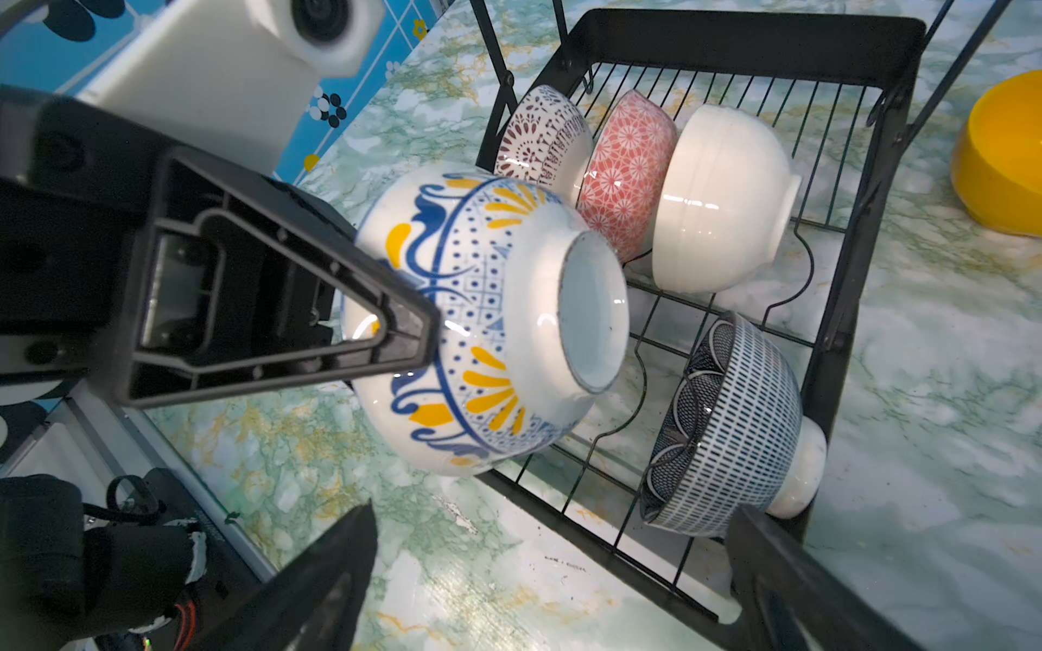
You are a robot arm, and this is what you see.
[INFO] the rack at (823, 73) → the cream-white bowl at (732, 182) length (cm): 22.4
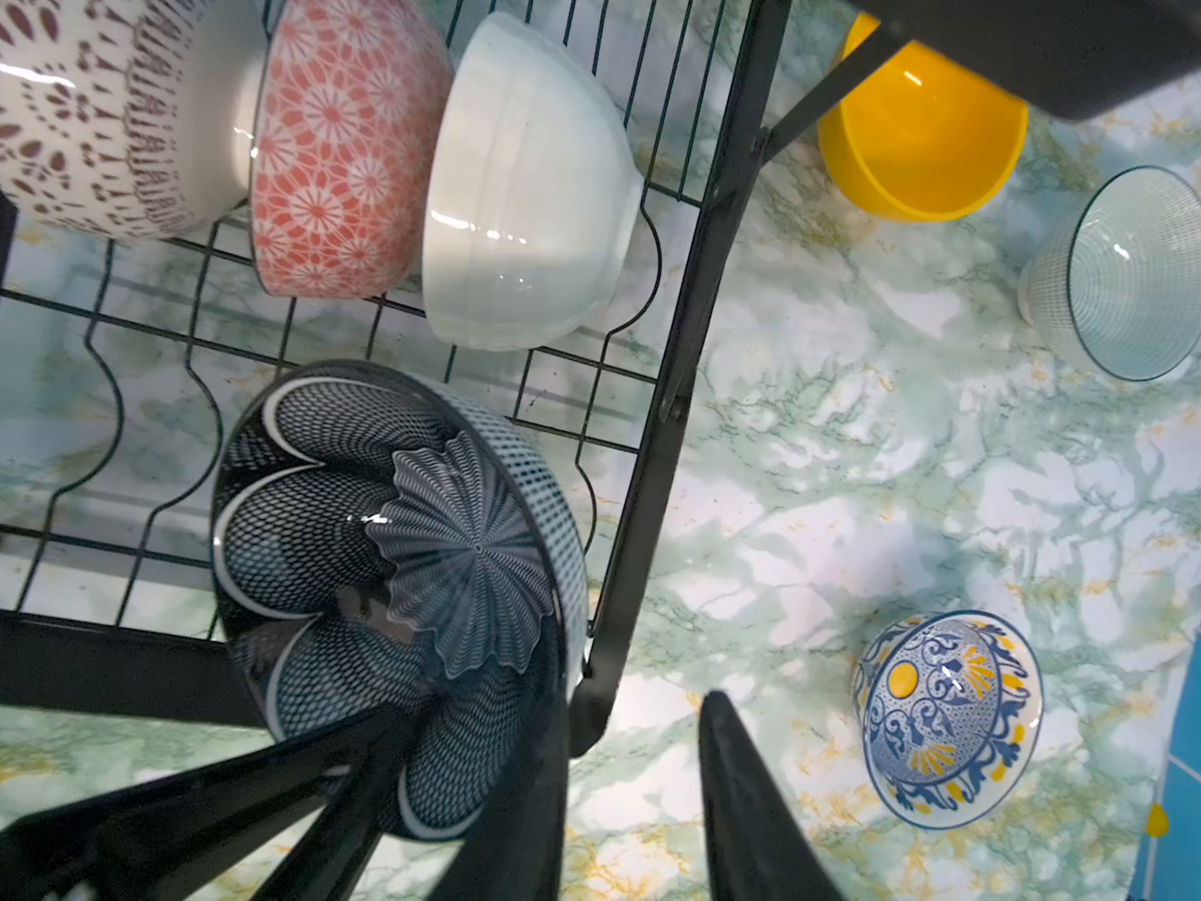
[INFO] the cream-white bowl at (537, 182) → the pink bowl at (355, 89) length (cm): 5.7
